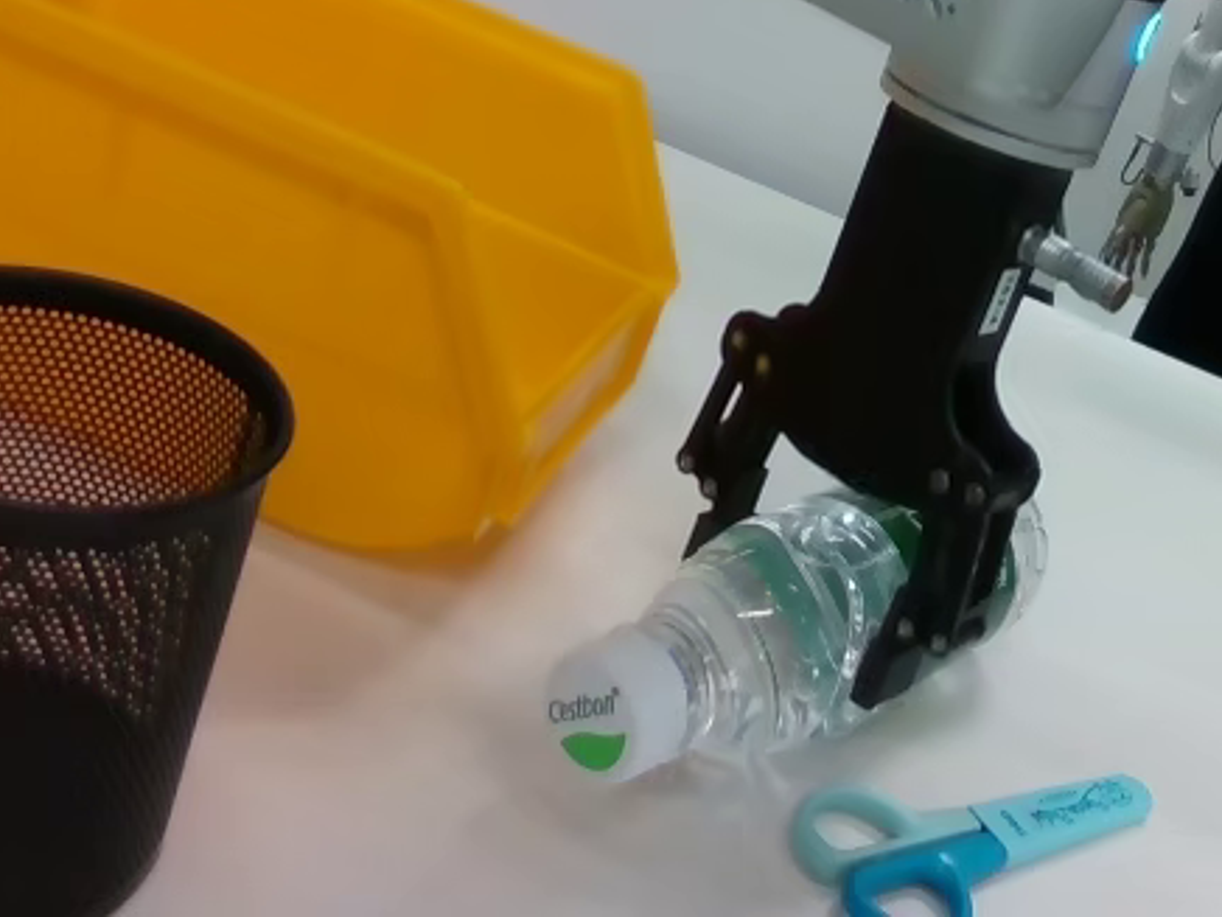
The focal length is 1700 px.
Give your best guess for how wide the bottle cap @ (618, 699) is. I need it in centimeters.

About 3 cm across.

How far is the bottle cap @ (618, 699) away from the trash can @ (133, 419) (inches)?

They're about 5 in apart.

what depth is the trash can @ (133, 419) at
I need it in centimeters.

The camera is 35 cm from the trash can @ (133, 419).

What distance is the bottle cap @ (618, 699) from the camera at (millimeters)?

Somewhere near 391 mm.

